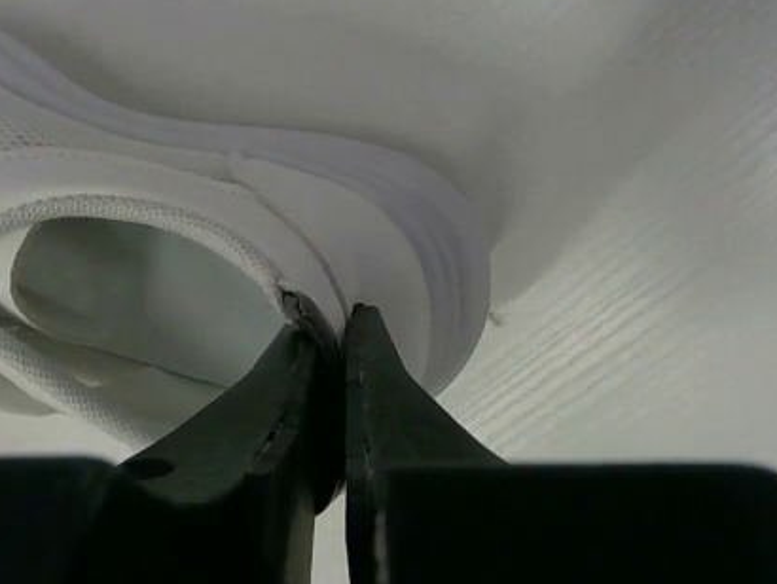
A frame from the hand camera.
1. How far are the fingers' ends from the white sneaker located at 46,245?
79 mm
